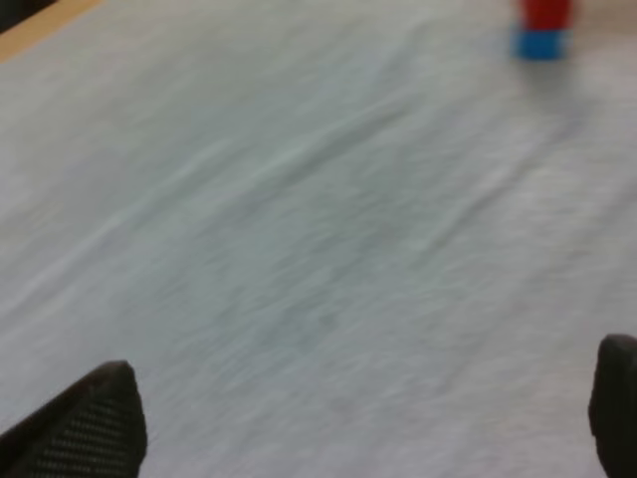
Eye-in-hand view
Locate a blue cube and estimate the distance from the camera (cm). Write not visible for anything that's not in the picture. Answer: (539, 44), 54.0 cm
